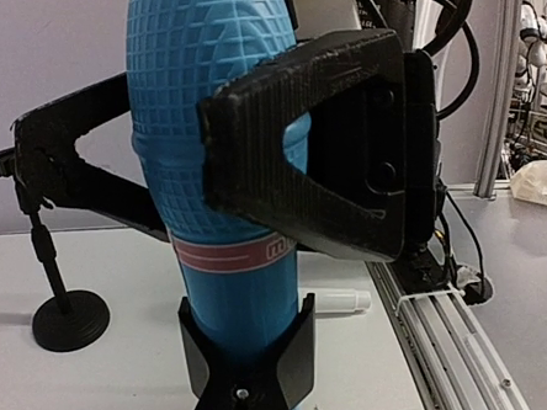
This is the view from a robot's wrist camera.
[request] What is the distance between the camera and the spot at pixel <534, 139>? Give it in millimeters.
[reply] ~2925 millimetres.
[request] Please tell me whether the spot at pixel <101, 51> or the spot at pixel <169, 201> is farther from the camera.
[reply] The spot at pixel <101, 51>.
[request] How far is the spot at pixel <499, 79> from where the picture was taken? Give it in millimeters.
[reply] ~698 millimetres.
